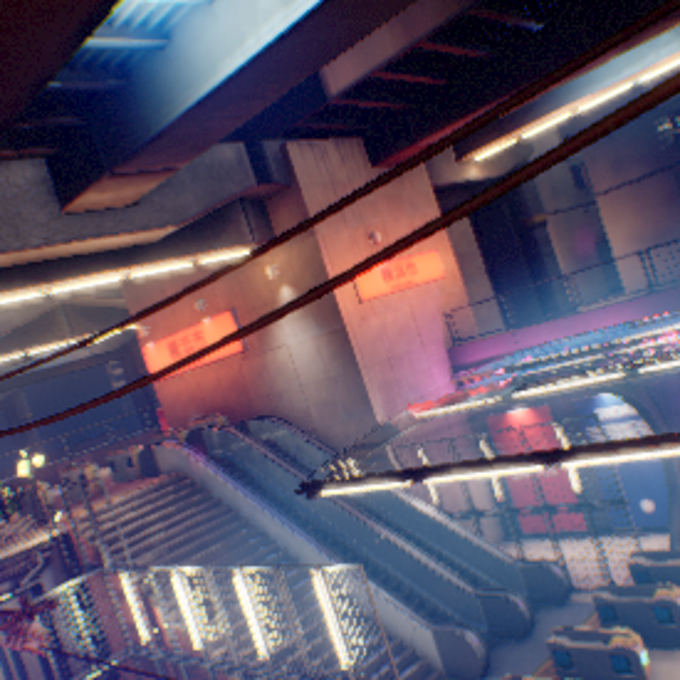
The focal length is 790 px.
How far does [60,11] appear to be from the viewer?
10.5m

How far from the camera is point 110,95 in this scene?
17.4m

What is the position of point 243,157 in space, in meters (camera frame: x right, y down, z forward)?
(-2.89, -5.49, 24.26)

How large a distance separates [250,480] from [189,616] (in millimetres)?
7973

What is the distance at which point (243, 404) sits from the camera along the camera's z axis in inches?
1173

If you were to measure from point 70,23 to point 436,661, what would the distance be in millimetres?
15915

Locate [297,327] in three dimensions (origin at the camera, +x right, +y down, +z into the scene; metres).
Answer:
(-1.38, -0.37, 26.63)

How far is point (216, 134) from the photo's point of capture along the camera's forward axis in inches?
702

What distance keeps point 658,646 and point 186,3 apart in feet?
53.3

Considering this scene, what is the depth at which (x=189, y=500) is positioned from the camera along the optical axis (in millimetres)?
23886

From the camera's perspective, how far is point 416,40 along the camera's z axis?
20.8m

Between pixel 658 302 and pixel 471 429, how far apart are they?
330 inches

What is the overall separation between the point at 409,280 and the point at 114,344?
123ft

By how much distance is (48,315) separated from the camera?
3528 cm

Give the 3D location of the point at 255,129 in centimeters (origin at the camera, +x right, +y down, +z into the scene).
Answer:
(-269, -675, 2592)

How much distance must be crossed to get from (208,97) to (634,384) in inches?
517

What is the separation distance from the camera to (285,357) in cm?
2745

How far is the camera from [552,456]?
9.59 m
